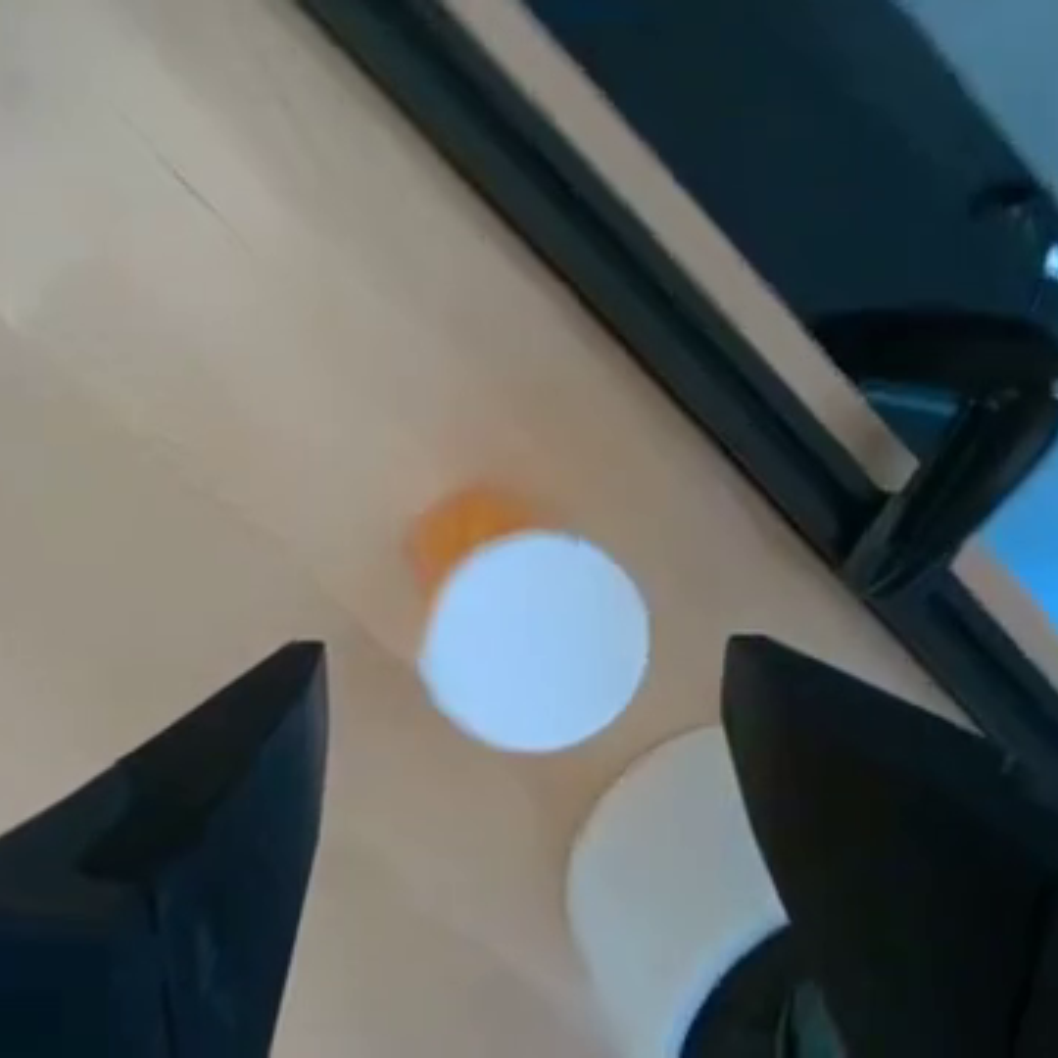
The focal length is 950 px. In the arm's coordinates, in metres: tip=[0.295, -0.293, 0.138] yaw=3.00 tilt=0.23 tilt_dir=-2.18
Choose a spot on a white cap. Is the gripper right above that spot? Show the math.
White cap: pixel (533, 659)
Going straight down, the gripper lands at: (420, 506)
Error right in the picture: about 0.017 m
Error up in the picture: about -0.023 m
Picture right, in the arm's axes = (cos(yaw), sin(yaw)) = (cos(3.00), sin(3.00)) = (-0.990, 0.141)
Picture up, in the arm's axes = (-sin(yaw), cos(yaw)) = (-0.141, -0.990)
Move = error right * picture right + error up * picture up = 0.017 * (-0.990, 0.141) + (-0.023) * (-0.141, -0.990) = (-0.014, 0.025) m
Goal = tip + move = (0.295, -0.293) + (-0.014, 0.025) = (0.281, -0.268) m
Length of the move = sqrt((-0.014)^2 + 0.025^2) = 0.029 m
Lined up (within 0.02 m)? 0.029 >= 0.02, so no
